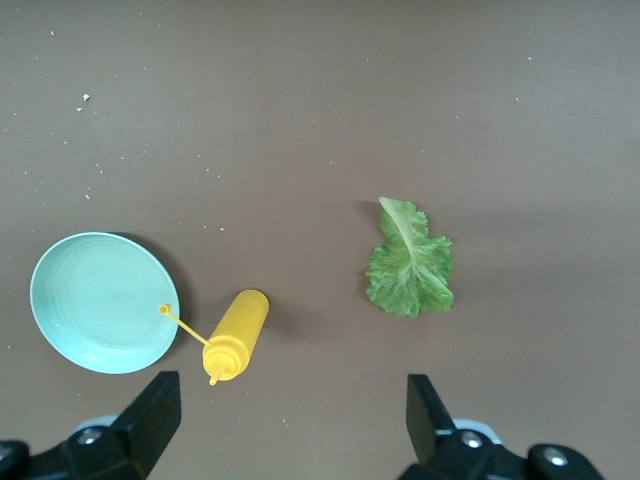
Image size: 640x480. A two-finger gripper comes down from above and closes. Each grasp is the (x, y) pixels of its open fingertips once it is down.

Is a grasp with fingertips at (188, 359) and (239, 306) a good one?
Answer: No

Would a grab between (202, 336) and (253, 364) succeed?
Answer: Yes

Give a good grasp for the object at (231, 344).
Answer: [[198, 335], [258, 365]]

